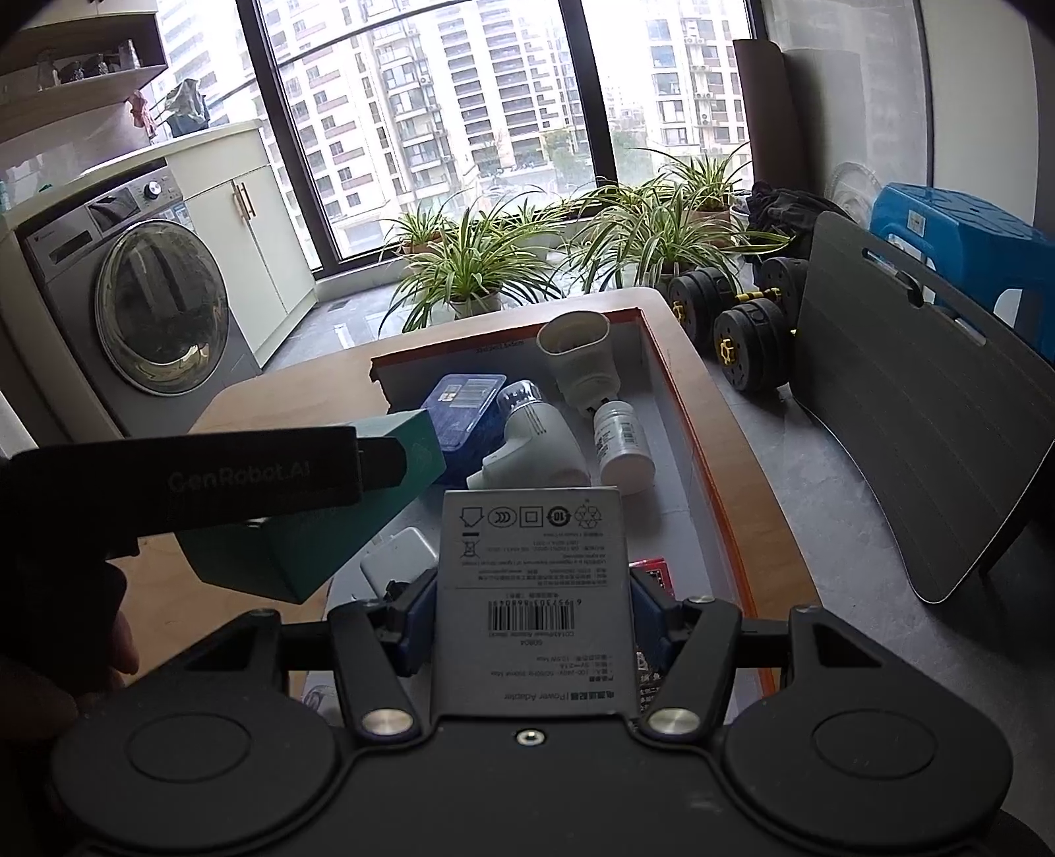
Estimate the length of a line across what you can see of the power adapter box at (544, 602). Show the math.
Physical size ≈ 4.8 cm
Edge pixels: (437, 602), (630, 602)
Size in pixels = 630 - 437 = 193 px
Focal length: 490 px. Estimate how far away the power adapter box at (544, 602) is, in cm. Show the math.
Distance = focal length · physical size / size in pixels = 490 · 4.8 / 193 = 12.2 cm
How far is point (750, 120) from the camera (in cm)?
119.8
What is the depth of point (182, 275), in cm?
102.2
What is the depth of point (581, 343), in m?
0.35
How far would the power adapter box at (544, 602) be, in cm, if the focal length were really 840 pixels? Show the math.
Distance = focal length · physical size / size in pixels = 840 · 4.8 / 193 = 20.9 cm
